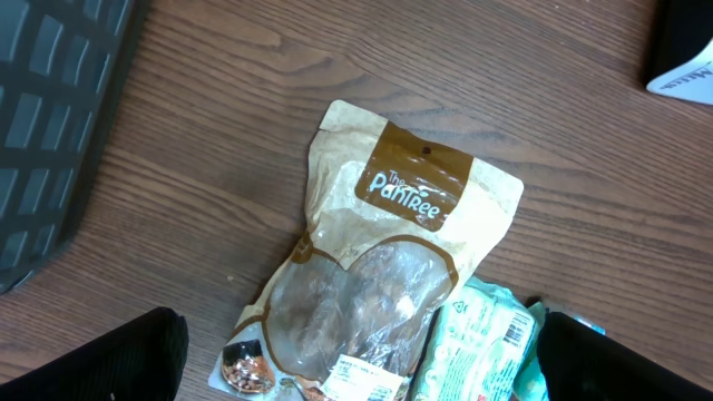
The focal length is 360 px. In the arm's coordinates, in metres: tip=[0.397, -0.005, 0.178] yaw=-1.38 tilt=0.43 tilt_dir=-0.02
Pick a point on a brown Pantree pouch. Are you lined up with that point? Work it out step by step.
Brown Pantree pouch: pixel (412, 205)
Spot straight below the gripper: (335, 243)
Gap right in the image: about 0.054 m
Gap up in the image: about 0.025 m
Image right, in the arm's axes = (cos(yaw), sin(yaw)) = (cos(-1.38), sin(-1.38)) = (0.190, -0.982)
Image up, in the arm's axes = (-sin(yaw), cos(yaw)) = (0.982, 0.190)
Move = gap right * image right + gap up * image up = 0.054 * (0.190, -0.982) + 0.025 * (0.982, 0.190) = (0.035, -0.048) m
Goal = tip + move = (0.397, -0.005) + (0.035, -0.048) = (0.432, -0.053) m
Distance to move = sqrt(0.035^2 + (-0.048)^2) = 0.059 m
Lined up (within 0.02 m)? 0.059 >= 0.02, so no
